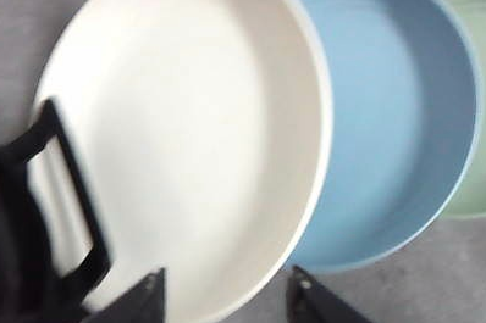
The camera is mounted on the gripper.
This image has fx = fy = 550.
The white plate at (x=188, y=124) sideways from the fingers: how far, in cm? left 2.3
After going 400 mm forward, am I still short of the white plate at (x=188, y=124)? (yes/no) no
